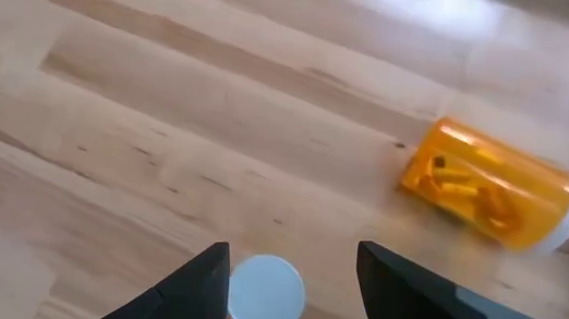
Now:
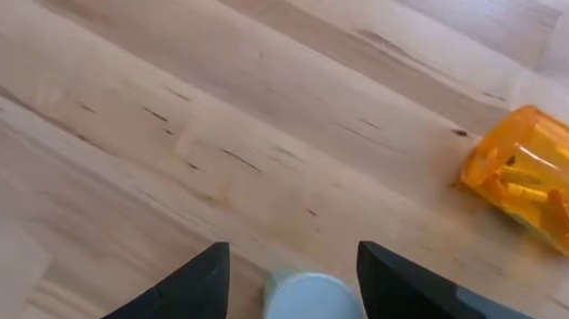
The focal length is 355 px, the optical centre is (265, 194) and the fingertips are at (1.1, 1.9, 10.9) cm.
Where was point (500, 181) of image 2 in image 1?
[435, 182]
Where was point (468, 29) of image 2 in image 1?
[399, 62]
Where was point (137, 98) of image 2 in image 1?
[125, 138]
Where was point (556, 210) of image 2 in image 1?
[486, 203]
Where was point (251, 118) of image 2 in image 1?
[222, 147]
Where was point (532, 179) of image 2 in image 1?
[461, 178]
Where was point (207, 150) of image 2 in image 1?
[186, 177]
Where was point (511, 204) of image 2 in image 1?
[447, 200]
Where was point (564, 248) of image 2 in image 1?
[497, 235]
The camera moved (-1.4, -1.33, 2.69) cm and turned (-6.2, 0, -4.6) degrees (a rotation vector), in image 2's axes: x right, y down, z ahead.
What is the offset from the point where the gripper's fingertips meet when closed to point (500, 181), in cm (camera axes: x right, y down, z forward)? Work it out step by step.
Match in image 1: (435, 182)
Lens distortion: small
Corrected for the turn = (435, 182) rotated by (6.2, 0, 4.6) degrees = (438, 157)
Shift in x = 438 - 500 = -62 px
Pixels from centre = 438 - 265 = 173 px
Depth = (focal length * move right - pixels from centre * move ahead) / shift = (355 * (-1.4) - 173 * 2.69) / (-62) = (-497 - 465.37) / (-62) = -962.37 / (-62) = 15.5 cm
Right of the camera = (x - centre x) * depth / focal length = (500 - 265) * 15.5 / 355 = 10.3 cm
Down from the camera = (y - centre y) * depth / focal length = (181 - 194) * 15.5 / 355 = -0.6 cm
Offset = (right, down, depth) - fingertips = (10.3, -0.6, 15.5) - (1.1, 1.9, 10.9) = (9.2, -2.5, 4.6) cm
Between the fingers? no
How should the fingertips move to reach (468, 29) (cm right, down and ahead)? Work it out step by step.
Match in image 1: (399, 62)
Lens distortion: small
Corrected for the turn = (399, 62) rotated by (6.2, 0, 4.6) degrees = (417, 28)
Shift in x = 417 - 468 = -51 px
Pixels from centre = 417 - 265 = 152 px
Depth = (focal length * move right - pixels from centre * move ahead) / shift = (355 * (-1.4) - 152 * 2.69) / (-51) = (-497 - 408.88) / (-51) = -905.88 / (-51) = 17.8 cm
Right of the camera: about 10.3 cm
Down from the camera: about -8.4 cm
Offset = (right, down, depth) - fingertips = (10.3, -8.4, 17.8) - (1.1, 1.9, 10.9) = (9.2, -10.3, 6.9) cm
Between the fingers? no
